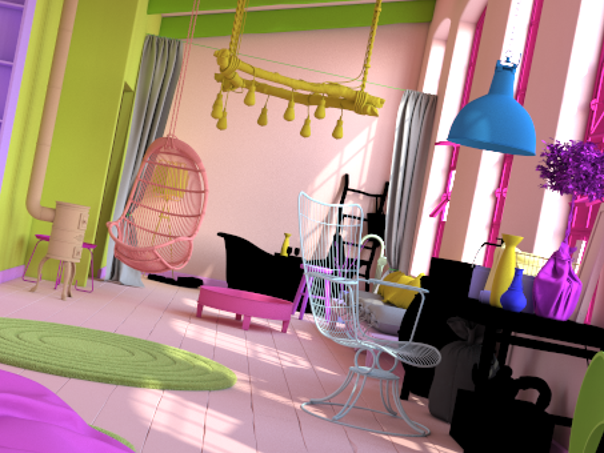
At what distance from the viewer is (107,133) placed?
38.4ft

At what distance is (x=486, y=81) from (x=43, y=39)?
3.98 m

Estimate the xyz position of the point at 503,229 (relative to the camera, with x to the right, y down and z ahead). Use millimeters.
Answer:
(1518, 25, 8974)

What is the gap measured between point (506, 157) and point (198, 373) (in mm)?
4321

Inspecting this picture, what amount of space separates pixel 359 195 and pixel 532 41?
17.2ft

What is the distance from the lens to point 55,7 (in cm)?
1072

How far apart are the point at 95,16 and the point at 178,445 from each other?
736cm

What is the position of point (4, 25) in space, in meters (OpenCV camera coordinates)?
(-2.46, -1.66, 9.70)

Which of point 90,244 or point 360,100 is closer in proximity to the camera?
point 360,100

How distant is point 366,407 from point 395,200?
6.16m

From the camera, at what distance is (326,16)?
48.9ft

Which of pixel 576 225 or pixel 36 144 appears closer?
pixel 576 225

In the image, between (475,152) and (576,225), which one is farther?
(475,152)

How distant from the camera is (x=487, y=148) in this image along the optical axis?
23.6 feet

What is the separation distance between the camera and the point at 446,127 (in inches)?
509

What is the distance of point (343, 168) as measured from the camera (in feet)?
49.6

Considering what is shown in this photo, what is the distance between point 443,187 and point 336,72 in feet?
9.41

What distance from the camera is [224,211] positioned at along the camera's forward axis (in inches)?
592

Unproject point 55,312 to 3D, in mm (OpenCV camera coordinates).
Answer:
(-1920, 669, 9152)

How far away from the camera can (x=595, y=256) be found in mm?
6359

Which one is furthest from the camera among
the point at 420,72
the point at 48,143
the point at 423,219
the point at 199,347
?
the point at 420,72

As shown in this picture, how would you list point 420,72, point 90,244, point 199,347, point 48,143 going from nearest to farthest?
point 199,347
point 48,143
point 90,244
point 420,72

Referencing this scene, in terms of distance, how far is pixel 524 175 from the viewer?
8639 millimetres
